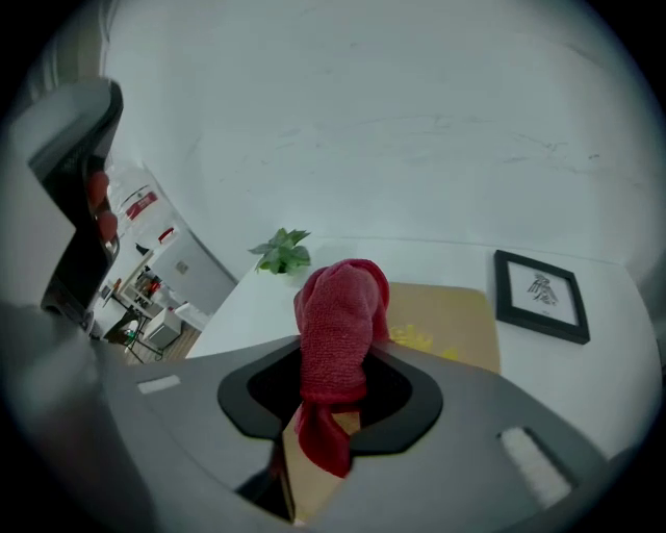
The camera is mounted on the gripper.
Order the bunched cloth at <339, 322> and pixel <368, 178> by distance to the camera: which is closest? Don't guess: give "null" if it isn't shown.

The bunched cloth at <339, 322>.

